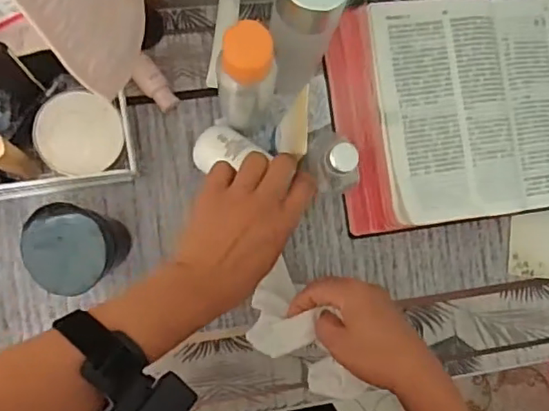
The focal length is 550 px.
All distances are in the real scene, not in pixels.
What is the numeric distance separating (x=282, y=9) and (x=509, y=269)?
359 millimetres

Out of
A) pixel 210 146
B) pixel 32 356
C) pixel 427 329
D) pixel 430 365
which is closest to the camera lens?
pixel 32 356

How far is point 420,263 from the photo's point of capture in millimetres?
548

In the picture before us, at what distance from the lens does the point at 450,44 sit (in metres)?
0.53

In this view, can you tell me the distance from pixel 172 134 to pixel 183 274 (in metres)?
0.19

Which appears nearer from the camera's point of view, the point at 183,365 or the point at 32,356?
the point at 32,356

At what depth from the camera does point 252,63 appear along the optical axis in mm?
374

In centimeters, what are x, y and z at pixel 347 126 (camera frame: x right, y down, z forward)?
(7.3, -7.8, 54.4)

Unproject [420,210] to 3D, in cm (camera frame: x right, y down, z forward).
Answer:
(13.4, 0.5, 49.5)

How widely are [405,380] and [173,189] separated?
0.28 metres

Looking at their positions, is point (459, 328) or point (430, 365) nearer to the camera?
point (430, 365)

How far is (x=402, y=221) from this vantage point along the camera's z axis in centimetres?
50.4

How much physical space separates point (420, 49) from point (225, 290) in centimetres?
30.0

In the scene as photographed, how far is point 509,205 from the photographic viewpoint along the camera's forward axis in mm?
531

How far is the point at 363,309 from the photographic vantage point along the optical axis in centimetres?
40.7

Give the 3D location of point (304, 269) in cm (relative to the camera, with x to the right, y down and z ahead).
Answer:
(3.0, 6.3, 53.9)

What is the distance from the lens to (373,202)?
0.53 metres

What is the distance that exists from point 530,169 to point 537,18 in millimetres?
159

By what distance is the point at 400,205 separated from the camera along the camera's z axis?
50.5 cm

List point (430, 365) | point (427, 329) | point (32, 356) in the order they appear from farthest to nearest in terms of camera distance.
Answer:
point (427, 329)
point (430, 365)
point (32, 356)

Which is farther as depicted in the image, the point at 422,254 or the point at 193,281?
the point at 422,254

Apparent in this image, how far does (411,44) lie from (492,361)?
0.33m

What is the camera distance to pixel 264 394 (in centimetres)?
52.6
